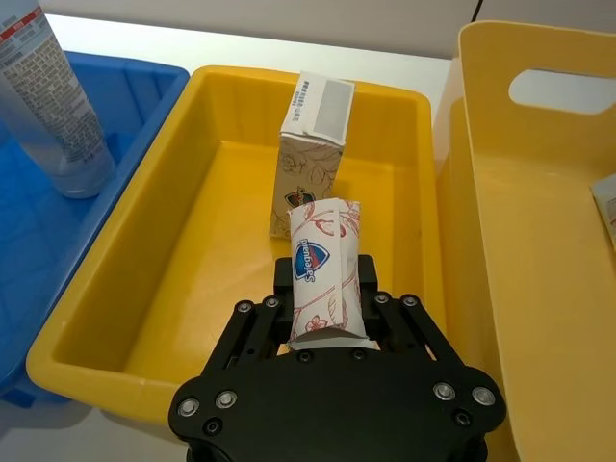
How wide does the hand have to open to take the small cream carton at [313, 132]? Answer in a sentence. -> I'd put it at 1.2 inches.
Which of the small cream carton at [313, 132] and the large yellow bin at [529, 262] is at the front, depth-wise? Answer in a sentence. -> The small cream carton sits closer.
